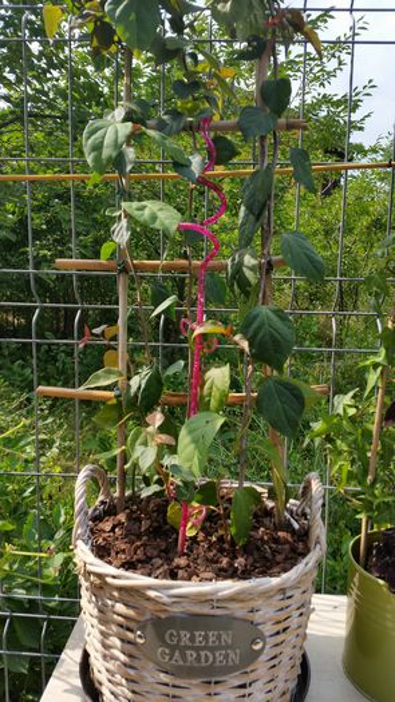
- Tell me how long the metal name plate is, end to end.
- 12.6 cm
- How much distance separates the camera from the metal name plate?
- 102.7 cm
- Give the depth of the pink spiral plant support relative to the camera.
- 111.8 cm
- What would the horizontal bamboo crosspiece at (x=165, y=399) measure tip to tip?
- 35.7 cm
